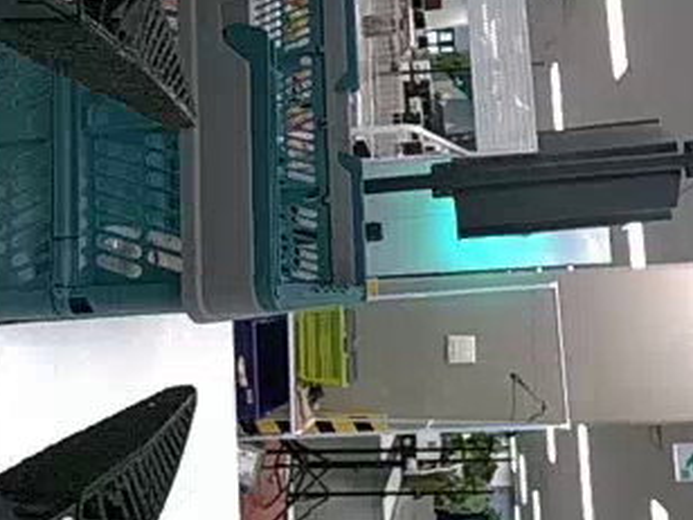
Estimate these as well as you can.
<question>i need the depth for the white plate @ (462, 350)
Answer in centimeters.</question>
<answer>222 cm</answer>
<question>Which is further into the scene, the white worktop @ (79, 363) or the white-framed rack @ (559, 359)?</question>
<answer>the white-framed rack</answer>
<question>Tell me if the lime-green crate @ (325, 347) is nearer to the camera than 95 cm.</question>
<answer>no</answer>
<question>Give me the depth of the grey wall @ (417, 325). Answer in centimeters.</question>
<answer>229 cm</answer>
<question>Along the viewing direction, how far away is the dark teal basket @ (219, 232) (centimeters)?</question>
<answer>31 cm</answer>
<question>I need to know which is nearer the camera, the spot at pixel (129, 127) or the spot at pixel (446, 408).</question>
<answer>the spot at pixel (129, 127)</answer>
